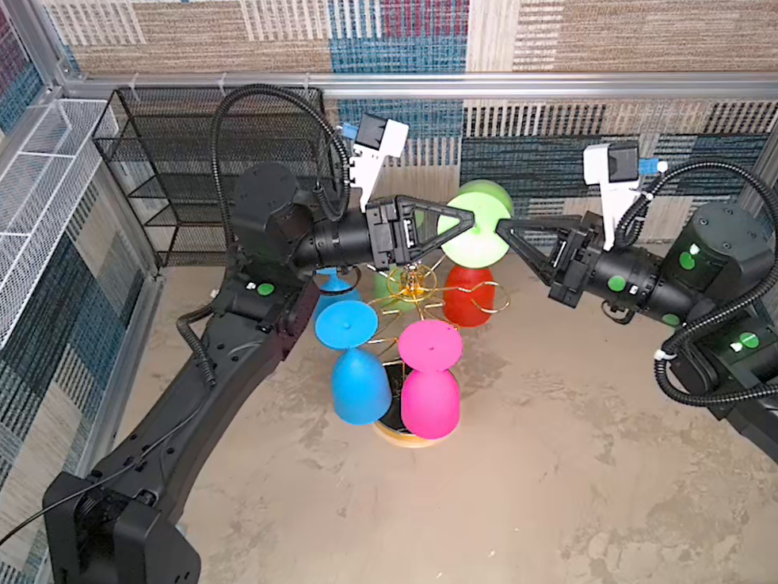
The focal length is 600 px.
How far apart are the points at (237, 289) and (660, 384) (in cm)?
39.3
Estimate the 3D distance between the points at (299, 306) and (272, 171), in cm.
12.4
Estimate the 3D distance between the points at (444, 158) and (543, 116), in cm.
18.8
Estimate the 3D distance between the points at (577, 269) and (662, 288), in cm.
8.0
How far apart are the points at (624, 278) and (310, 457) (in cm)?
59.9
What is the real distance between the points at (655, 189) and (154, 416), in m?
0.464
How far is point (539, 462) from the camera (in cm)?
94.2
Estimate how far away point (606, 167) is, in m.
0.528
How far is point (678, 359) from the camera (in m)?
0.520
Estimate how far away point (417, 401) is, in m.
0.783
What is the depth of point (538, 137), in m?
1.075
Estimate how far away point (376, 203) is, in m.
0.556
